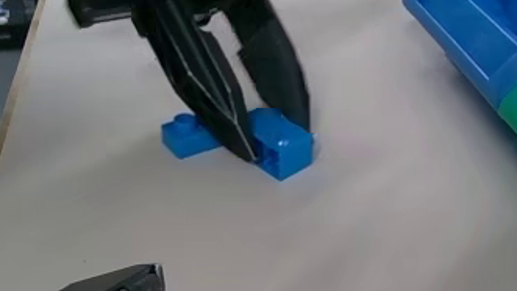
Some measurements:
How wide is the blue block at (x=285, y=143), so I know how far to open the claw, in centimetres? Round it.
Answer:
To grasp the blue block at (x=285, y=143), the gripper must open about 2 cm.
Please report the distance between the lens and the blue block at (x=285, y=143). (in centimetres) Round it.
Answer:
In camera coordinates, the blue block at (x=285, y=143) has a depth of 25 cm.
